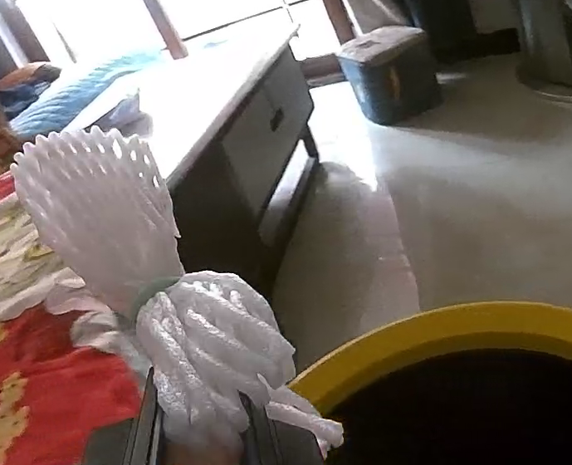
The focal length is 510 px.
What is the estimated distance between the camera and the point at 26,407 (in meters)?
0.243

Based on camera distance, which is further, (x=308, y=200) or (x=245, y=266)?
(x=308, y=200)

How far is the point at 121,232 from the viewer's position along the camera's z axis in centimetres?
14.7

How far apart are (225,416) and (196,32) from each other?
2449 mm

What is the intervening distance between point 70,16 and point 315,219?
1884 mm

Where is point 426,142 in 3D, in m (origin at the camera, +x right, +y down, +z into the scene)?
(0.421, -0.267, 1.463)

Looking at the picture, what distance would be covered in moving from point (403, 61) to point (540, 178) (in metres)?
0.592

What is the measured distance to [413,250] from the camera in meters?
1.132

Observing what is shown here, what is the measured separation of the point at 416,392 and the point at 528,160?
112.4 cm

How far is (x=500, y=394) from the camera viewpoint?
27.8 centimetres

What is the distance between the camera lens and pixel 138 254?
5.66 inches

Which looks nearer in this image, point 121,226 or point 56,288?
point 121,226

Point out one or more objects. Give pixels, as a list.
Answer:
- white foam fruit net [198,345]

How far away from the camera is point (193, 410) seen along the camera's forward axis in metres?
0.095

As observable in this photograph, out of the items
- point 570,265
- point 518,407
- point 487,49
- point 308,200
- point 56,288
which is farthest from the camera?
point 487,49

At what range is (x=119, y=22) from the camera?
2311mm

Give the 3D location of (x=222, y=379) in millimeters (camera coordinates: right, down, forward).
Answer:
(-13, 31, 103)

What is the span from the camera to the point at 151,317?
0.387 feet
